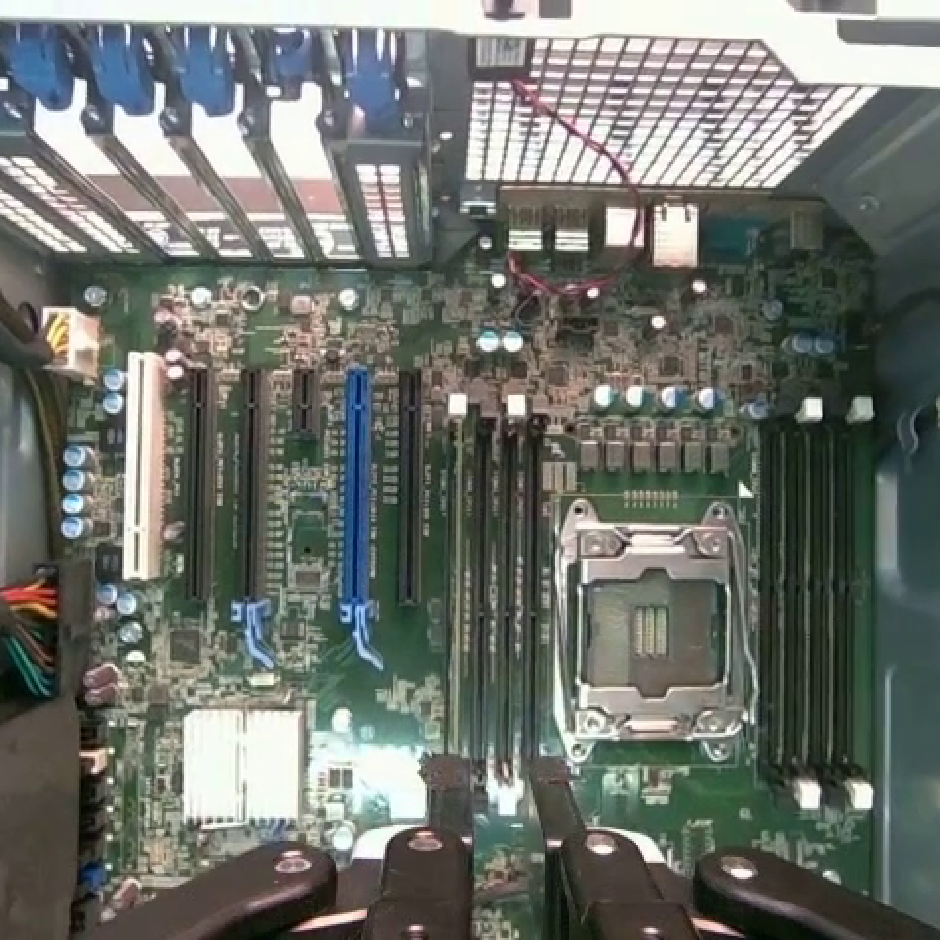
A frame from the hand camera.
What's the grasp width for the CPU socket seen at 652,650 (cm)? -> I'd put it at 7.7 cm.
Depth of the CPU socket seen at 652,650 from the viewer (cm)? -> About 30.9 cm from the camera.
